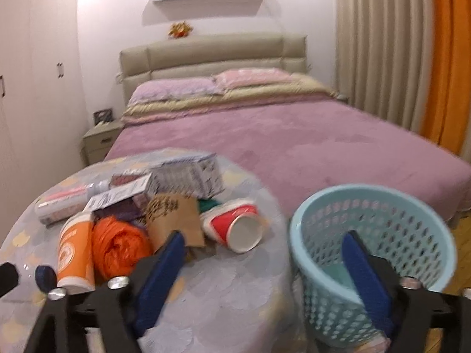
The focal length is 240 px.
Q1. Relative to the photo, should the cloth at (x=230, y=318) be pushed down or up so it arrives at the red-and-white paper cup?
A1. up

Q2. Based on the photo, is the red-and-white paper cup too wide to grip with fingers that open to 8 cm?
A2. nope

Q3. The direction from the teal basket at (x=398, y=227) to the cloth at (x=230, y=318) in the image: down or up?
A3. down

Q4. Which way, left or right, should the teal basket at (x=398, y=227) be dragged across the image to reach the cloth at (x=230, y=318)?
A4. left

